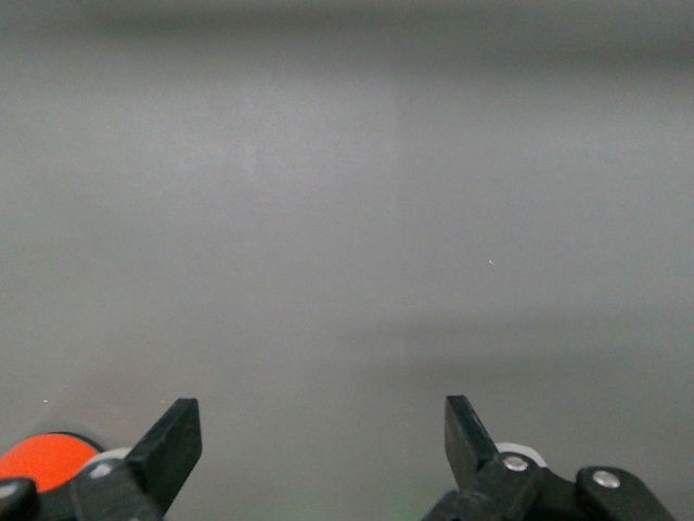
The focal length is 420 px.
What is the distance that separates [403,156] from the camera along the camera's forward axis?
602 millimetres

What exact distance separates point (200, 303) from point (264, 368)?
0.453 ft

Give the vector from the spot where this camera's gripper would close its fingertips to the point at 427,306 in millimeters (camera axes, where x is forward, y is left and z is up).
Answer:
(465, -126, 0)

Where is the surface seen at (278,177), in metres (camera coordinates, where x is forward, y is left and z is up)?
(0.607, 0.104, 0.126)

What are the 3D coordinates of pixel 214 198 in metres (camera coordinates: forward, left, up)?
(0.611, 0.198, 0.098)

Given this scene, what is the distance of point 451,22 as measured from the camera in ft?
1.899

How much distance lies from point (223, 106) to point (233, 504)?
61.4cm

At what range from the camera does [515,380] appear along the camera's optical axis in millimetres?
643

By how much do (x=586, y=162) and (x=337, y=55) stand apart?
1.267 feet

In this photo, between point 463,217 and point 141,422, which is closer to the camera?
point 463,217

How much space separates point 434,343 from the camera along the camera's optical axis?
0.636 m

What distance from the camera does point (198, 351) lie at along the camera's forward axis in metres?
0.640

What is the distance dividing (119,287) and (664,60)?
0.849 m

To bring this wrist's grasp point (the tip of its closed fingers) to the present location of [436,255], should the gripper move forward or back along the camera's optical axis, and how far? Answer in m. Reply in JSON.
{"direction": "forward", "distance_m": 0.455}

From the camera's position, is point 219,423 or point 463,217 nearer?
point 463,217

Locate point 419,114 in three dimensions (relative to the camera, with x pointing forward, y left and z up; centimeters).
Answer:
(59.5, -9.7, 21.4)

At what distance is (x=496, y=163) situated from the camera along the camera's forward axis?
60.3 centimetres

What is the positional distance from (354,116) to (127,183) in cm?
34.4

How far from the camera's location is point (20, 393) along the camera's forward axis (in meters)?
0.651

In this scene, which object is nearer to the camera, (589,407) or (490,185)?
(490,185)

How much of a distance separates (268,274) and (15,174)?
397 millimetres

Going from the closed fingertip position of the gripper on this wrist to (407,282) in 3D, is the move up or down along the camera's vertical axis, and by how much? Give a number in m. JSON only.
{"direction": "up", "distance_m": 0.036}

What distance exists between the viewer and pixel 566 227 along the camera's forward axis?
614 millimetres

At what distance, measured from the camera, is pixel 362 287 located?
626 mm

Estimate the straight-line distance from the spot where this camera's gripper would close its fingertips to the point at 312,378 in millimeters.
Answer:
495
